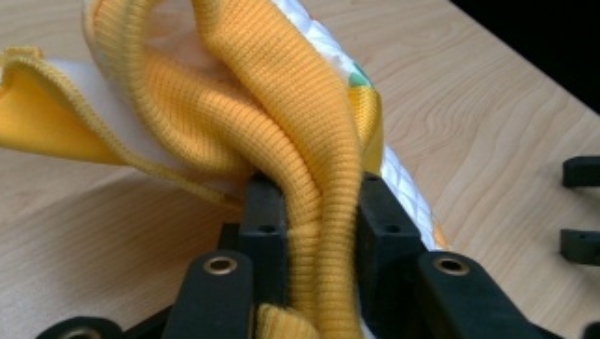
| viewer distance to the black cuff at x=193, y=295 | can't see any black cuff |
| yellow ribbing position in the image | x=315, y=187 |
